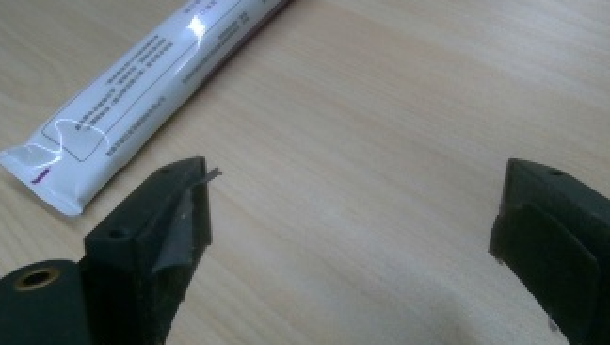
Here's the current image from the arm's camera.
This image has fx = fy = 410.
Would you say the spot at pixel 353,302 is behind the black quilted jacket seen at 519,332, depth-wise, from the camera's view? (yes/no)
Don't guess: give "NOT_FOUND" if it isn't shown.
NOT_FOUND
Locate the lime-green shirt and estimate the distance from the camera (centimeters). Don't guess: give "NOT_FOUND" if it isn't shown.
NOT_FOUND
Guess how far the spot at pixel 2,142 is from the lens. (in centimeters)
Measured from the camera, the spot at pixel 2,142 is 18.9cm away.
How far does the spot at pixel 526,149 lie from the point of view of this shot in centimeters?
Measured from the camera, the spot at pixel 526,149 is 15.7cm away.
